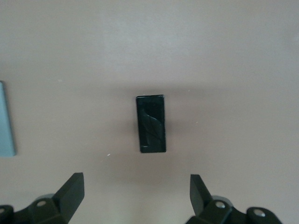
I'd like to know the distance between the phone at pixel (151, 124) and pixel (13, 211).
(A) 14.4 inches (B) 30.0 inches
(A) 14.4 inches
Can you see whether pixel (13, 211) or the phone at pixel (151, 124) is farther from the camera?
(A) the phone at pixel (151, 124) (B) pixel (13, 211)
(A) the phone at pixel (151, 124)
Of the two, pixel (66, 129) and pixel (76, 193), which is closest to the camera?
(A) pixel (76, 193) (B) pixel (66, 129)
(A) pixel (76, 193)
